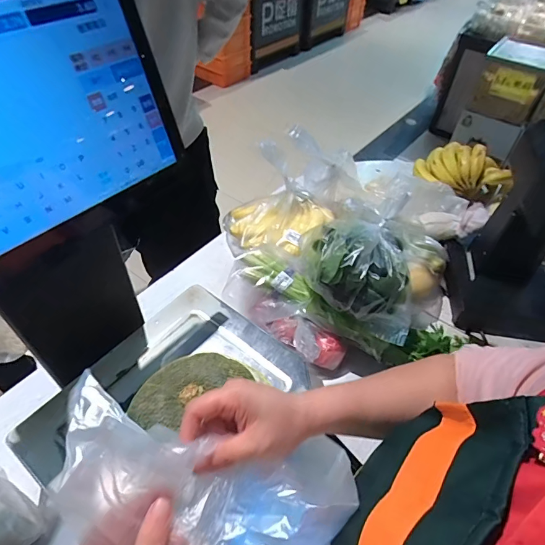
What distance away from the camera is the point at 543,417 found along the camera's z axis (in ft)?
0.77

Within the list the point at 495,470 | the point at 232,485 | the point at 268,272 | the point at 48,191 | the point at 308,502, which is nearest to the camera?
the point at 495,470

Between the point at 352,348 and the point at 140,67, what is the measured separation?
580 millimetres

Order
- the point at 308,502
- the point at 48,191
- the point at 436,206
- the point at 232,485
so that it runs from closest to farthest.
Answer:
the point at 308,502 < the point at 232,485 < the point at 48,191 < the point at 436,206

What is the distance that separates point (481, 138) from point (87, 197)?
2440mm

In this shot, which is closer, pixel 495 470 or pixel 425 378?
pixel 495 470

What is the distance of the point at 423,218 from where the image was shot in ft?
3.07

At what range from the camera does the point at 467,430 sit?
0.29 m

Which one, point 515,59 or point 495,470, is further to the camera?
point 515,59

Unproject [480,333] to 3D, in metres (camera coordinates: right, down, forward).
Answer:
(0.438, 0.129, 0.822)

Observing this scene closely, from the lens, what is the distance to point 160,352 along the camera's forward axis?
0.61m

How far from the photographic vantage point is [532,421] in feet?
0.79

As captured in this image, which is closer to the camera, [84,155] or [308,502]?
[308,502]

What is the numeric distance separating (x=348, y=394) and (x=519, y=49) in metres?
2.16

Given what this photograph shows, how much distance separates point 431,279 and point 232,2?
876 millimetres

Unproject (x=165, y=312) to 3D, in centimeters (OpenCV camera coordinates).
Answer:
(-18.1, 6.8, 66.0)

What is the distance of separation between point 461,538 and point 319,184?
34.64 inches

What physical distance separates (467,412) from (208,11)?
1.15 metres

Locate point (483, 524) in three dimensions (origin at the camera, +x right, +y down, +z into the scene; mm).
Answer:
(118, 141, 218)

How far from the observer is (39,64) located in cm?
36.3

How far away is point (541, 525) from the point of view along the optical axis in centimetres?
18.8

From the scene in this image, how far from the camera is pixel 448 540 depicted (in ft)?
0.74

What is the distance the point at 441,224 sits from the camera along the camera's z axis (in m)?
0.91
